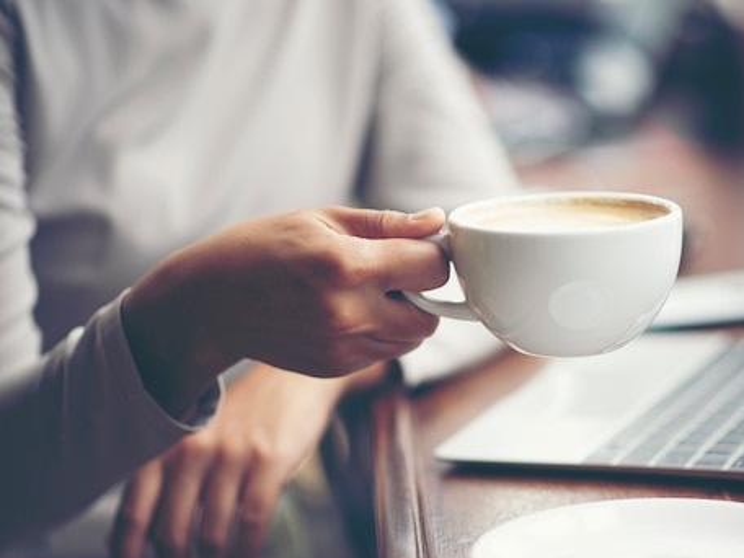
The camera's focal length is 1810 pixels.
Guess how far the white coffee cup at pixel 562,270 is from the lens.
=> 75.5 centimeters
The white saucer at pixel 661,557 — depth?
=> 73.5 centimeters
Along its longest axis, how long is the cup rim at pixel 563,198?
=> 10.2 centimeters
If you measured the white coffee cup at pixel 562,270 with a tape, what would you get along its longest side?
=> 11.8 centimeters
